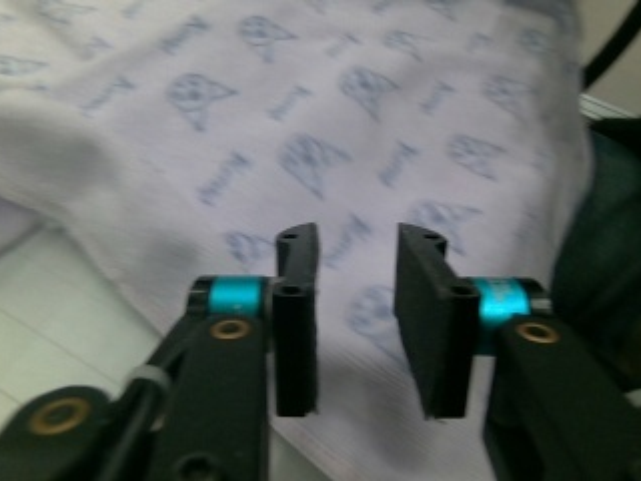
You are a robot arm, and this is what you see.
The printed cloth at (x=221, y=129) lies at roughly 20cm from the camera.
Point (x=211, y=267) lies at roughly 15cm from the camera.
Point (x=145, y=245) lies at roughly 15cm from the camera.
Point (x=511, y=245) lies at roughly 18cm from the camera.
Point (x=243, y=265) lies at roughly 16cm from the camera.
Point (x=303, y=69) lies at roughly 22cm from the camera.
